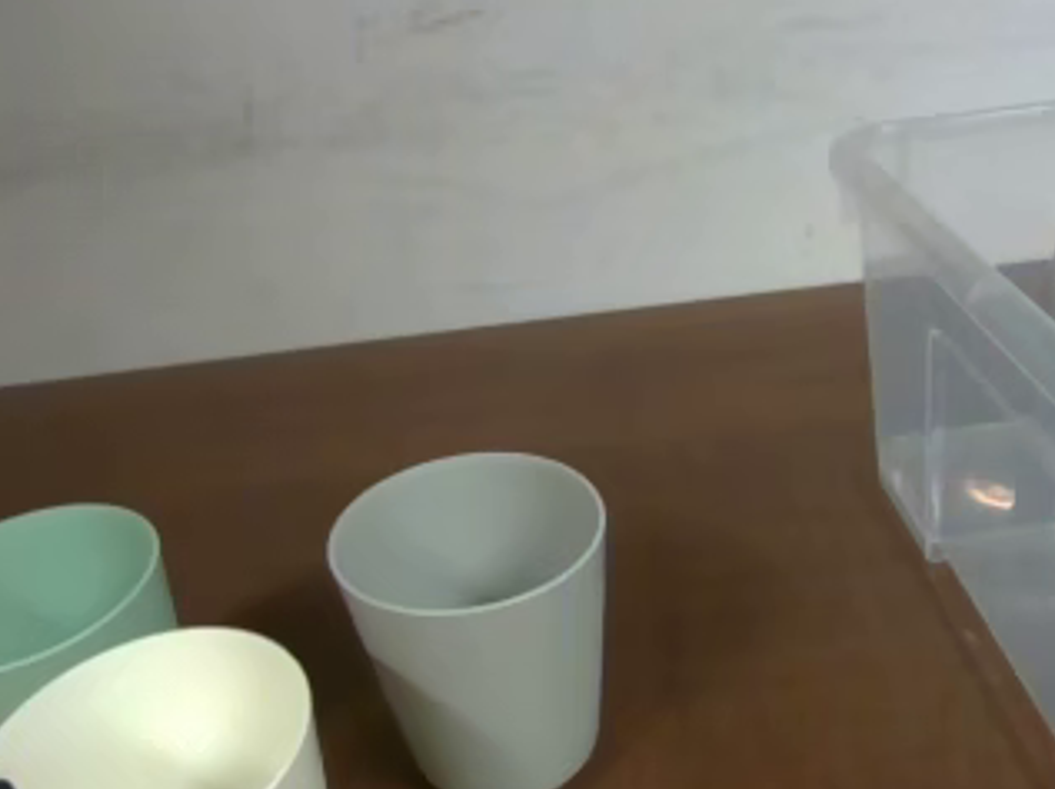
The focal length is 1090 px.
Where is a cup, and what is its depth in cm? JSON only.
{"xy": [470, 544], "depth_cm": 33.9}
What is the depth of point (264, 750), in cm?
27.9
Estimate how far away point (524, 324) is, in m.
0.63
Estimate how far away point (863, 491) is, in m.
0.44
